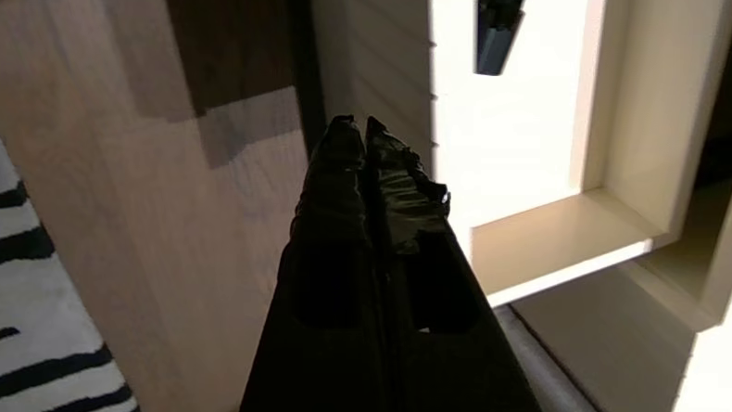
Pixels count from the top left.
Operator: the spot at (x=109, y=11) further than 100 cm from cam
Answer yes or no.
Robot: no
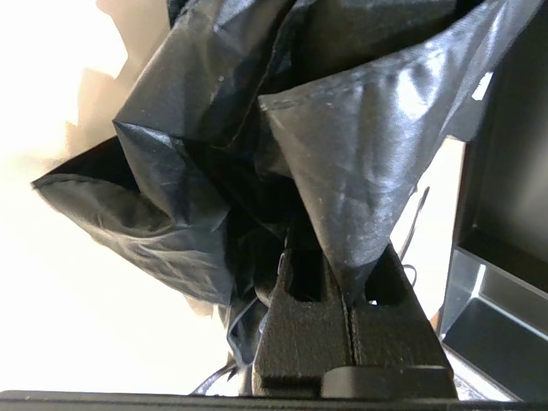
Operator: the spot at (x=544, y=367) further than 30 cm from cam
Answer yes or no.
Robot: yes
